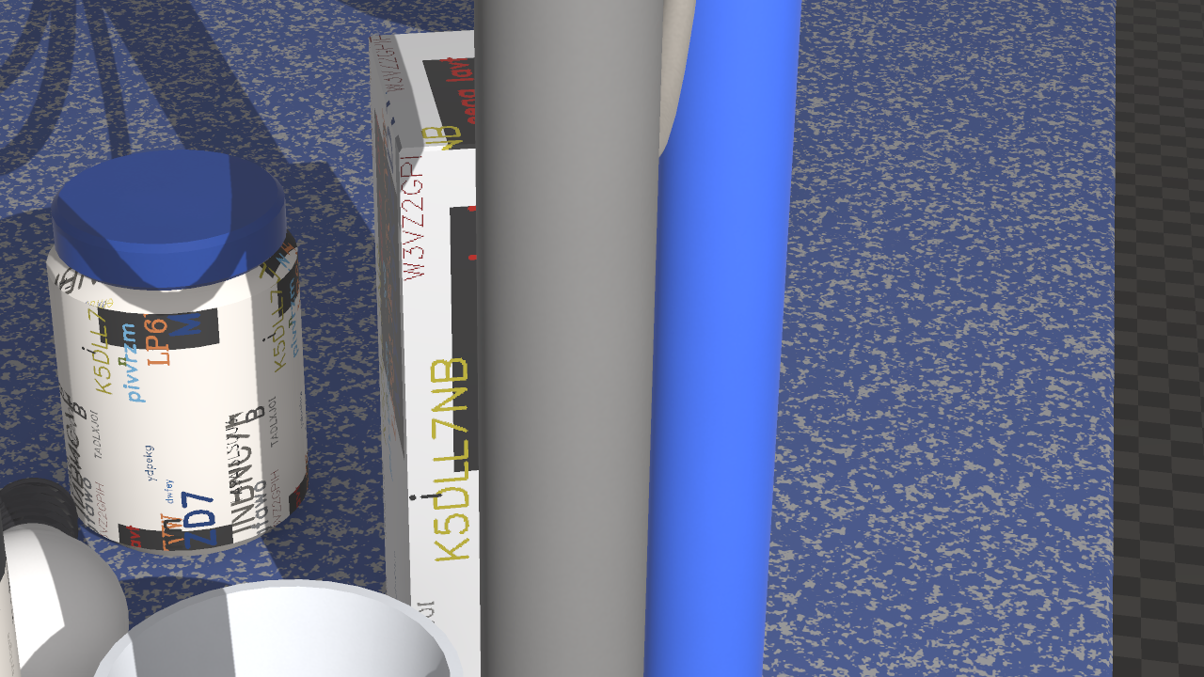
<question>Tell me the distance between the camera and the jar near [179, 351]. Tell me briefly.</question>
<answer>Looks like 0.710 meters.</answer>
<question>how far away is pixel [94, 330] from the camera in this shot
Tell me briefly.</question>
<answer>0.712 meters from the camera.</answer>
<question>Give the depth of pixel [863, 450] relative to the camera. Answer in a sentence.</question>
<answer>It's 0.812 meters away.</answer>
